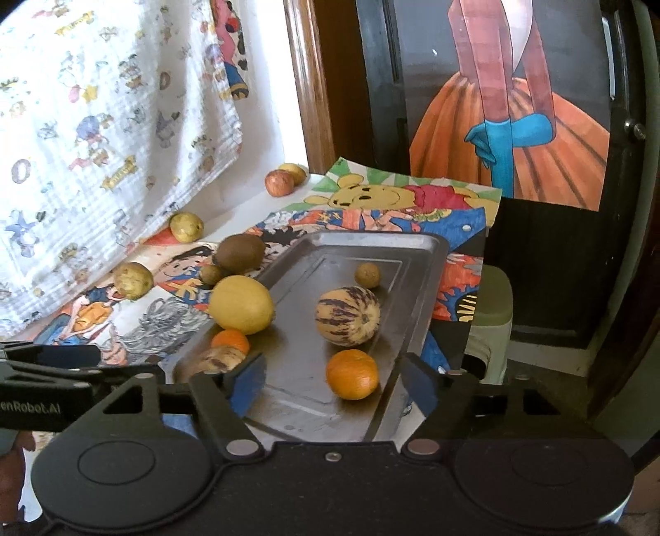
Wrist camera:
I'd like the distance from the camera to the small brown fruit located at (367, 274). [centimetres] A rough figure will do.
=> 31
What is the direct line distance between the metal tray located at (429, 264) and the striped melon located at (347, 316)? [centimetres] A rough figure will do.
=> 15
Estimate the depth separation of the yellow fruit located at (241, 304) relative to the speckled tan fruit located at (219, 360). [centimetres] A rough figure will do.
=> 6
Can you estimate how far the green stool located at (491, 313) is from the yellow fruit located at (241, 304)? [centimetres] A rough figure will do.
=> 58
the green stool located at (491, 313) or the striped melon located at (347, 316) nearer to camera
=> striped melon
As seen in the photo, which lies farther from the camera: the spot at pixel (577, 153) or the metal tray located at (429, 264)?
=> spot at pixel (577, 153)
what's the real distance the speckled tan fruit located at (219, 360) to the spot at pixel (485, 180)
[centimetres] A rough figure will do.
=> 82
